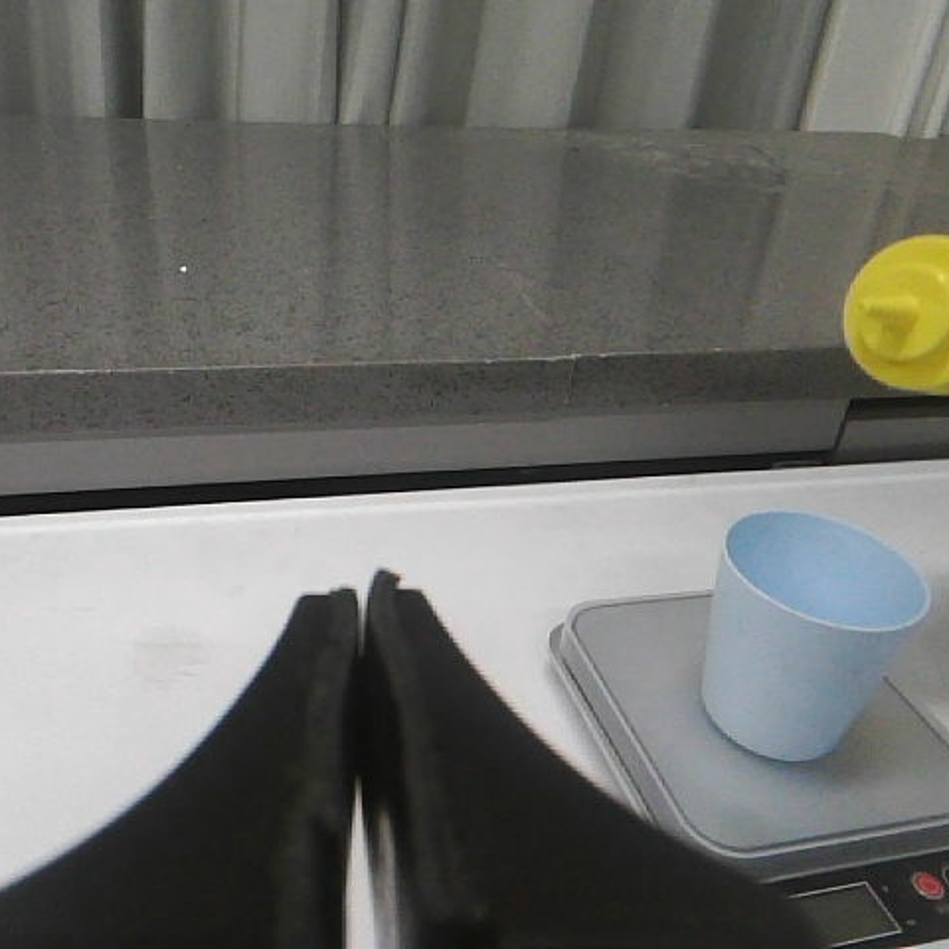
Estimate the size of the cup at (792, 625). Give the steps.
True size ≈ 10.0 cm
Edge pixels: (724, 732), (855, 528)
Size in pixels = √((855 − 724)² + (732 − 528)²) = 242 px
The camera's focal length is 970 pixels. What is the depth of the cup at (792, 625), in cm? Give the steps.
Distance from the camera = focal length × true size / size in pixels = 970 × 10.0 / 242 = 40.1 cm
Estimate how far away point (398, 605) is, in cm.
11.4
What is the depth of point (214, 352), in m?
0.570
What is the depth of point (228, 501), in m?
0.611
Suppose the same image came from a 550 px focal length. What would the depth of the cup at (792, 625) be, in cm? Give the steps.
Distance from the camera = focal length × true size / size in pixels = 550 × 10.0 / 242 = 22.7 cm
